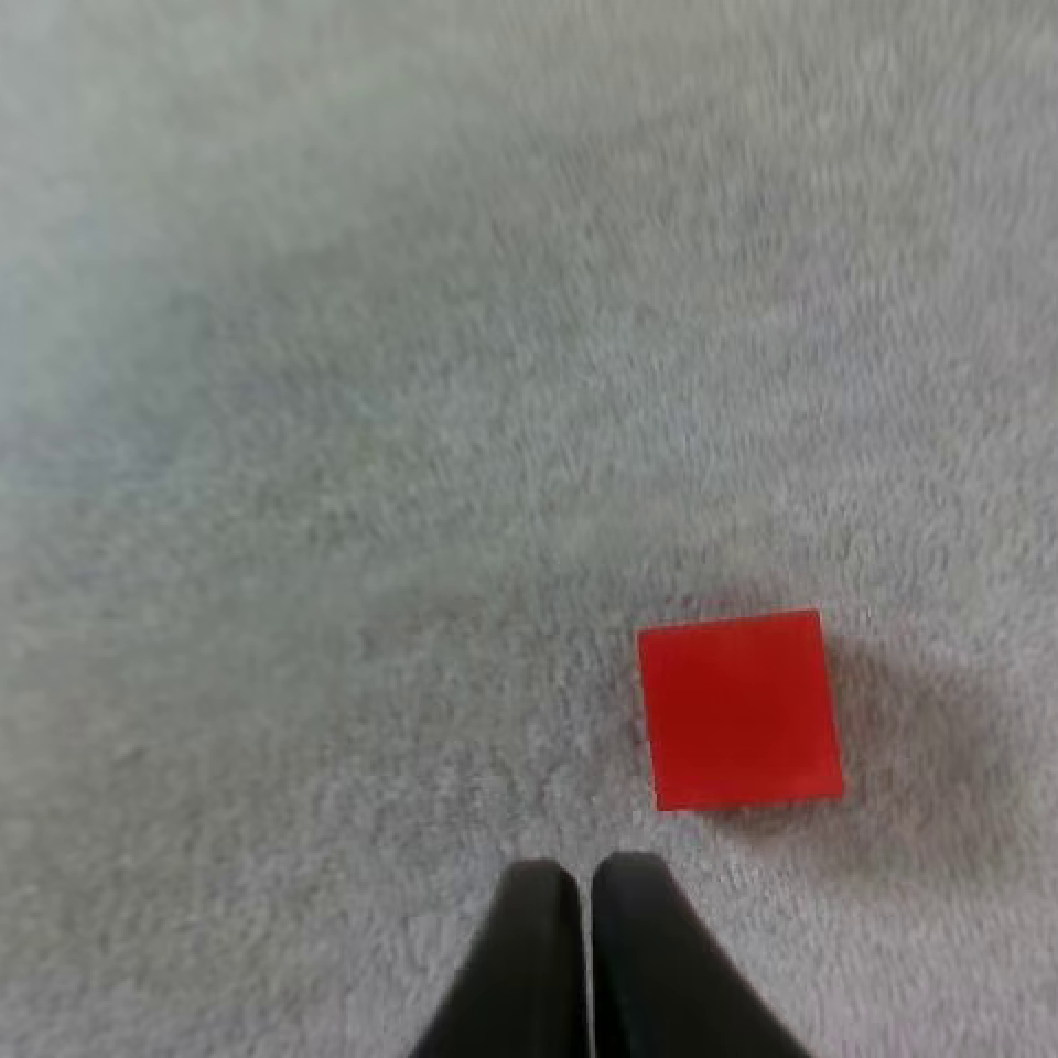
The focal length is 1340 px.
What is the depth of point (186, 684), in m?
0.35
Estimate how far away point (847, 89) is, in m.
0.33
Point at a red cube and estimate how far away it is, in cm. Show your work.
Location: (741, 732)
Opposite edges: (729, 621), (751, 803)
Size in the image = √((751 − 729)² + (803 − 621)²) = 183 px
Physical size ≈ 3.8 cm
Depth = focal length × physical size ÷ size in the image = 1340 × 3.8 ÷ 183 = 27.8 cm
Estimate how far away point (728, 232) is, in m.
0.33
